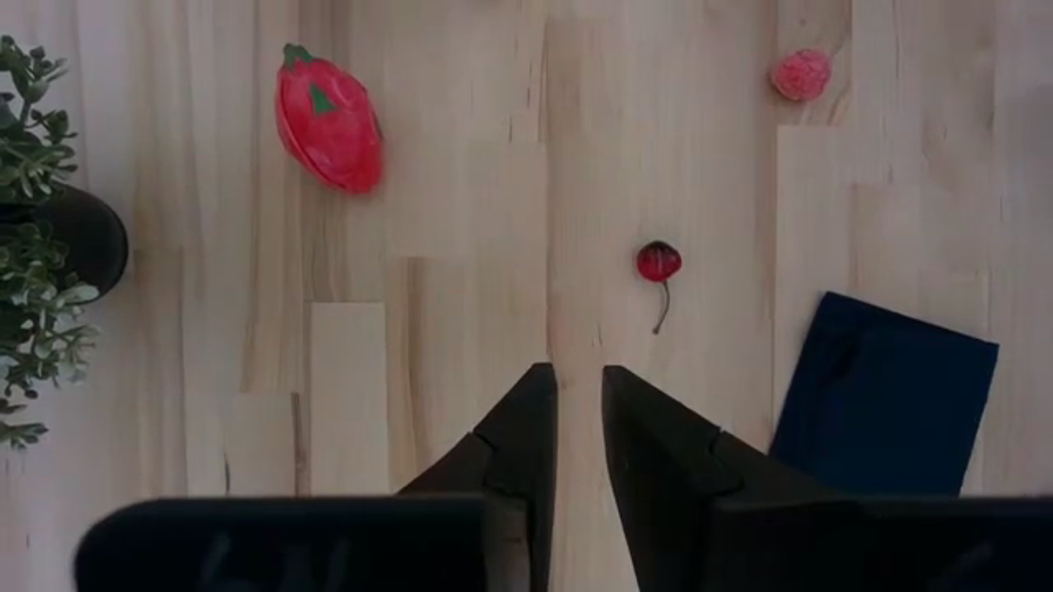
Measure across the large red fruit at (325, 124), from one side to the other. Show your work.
Physical span ~ 5.0 cm
Opposite edges: (300, 162), (355, 79)
Span in the image = sqrt((355 - 300)**2 + (162 - 79)**2) = 100 px
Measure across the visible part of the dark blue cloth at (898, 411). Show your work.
Physical span ~ 11.6 cm
Opposite edges: (794, 378), (974, 435)
Span in the image = sqrt((974 - 794)**2 + (435 - 378)**2) = 189 px
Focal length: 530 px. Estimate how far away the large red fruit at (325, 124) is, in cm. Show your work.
Depth = focal length * physical span / span in the image = 530 * 5.0 / 100 = 26.5 cm
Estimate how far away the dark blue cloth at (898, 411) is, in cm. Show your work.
Depth = focal length * physical span / span in the image = 530 * 11.6 / 189 = 32.5 cm
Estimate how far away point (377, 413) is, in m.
0.307
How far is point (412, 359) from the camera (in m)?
0.308
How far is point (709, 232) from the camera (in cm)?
31.8
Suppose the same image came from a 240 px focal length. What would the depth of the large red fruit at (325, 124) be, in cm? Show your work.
Depth = focal length * physical span / span in the image = 240 * 5.0 / 100 = 12.0 cm
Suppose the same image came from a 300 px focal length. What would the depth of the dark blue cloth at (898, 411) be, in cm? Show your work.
Depth = focal length * physical span / span in the image = 300 * 11.6 / 189 = 18.4 cm
